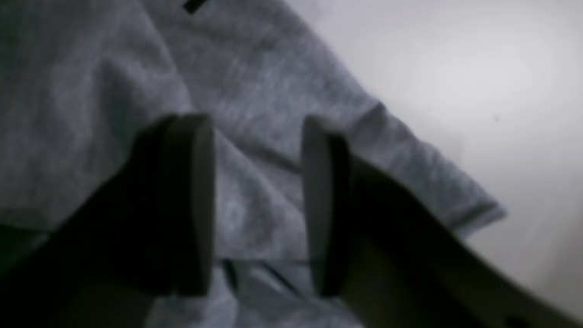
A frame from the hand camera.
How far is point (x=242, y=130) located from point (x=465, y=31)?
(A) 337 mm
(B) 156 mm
B
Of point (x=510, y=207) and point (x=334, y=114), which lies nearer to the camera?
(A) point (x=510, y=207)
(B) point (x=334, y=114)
B
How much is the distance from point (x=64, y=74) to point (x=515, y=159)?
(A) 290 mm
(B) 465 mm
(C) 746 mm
A
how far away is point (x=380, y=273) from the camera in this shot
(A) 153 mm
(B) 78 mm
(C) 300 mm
B
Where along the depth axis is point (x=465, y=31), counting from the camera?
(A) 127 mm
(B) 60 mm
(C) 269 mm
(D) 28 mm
C
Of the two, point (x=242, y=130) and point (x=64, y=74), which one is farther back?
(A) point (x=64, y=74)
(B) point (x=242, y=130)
B
